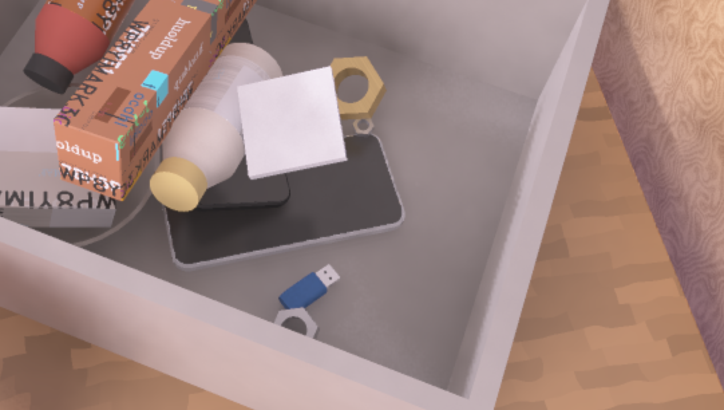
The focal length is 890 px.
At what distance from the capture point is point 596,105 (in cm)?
67.3

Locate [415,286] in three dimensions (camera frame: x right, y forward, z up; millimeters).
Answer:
(34, 584, -52)

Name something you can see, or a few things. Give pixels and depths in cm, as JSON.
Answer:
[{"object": "tile", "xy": [291, 123], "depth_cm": 51.9}, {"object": "box", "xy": [30, 172], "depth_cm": 52.9}, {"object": "nut", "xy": [372, 95], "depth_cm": 60.0}, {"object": "phone", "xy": [303, 219], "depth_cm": 58.9}]

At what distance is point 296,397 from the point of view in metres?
0.485

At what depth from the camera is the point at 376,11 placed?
0.642 metres

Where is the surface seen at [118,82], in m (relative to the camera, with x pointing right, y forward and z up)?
(-0.130, 0.469, 0.065)

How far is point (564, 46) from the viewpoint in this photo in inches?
24.01

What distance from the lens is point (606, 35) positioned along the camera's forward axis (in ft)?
2.526

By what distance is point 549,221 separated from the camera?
2.038 ft

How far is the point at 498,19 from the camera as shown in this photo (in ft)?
1.997

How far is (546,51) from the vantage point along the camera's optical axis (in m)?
0.620
